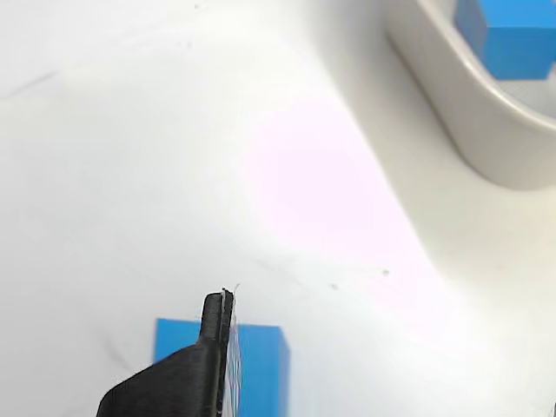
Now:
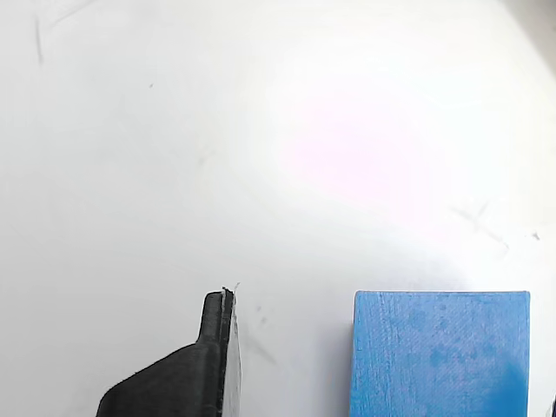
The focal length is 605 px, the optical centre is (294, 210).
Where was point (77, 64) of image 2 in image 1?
[19, 140]
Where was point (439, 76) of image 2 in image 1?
[279, 154]
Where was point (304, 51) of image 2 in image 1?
[178, 135]
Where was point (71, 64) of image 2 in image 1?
[15, 140]
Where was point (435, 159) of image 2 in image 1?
[265, 220]
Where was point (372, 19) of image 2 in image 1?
[234, 107]
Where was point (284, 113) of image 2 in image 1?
[157, 184]
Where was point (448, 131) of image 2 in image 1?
[279, 198]
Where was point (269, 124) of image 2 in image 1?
[146, 192]
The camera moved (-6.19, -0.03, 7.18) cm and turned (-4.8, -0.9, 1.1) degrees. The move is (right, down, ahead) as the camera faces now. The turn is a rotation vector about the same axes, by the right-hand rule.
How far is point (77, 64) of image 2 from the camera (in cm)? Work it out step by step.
Same point in image 1: (19, 140)
Lens distortion: too large to triangulate
Depth ≈ 24.1 cm
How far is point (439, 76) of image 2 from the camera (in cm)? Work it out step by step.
Same point in image 1: (279, 154)
Lens distortion: too large to triangulate
Depth ≈ 23.2 cm
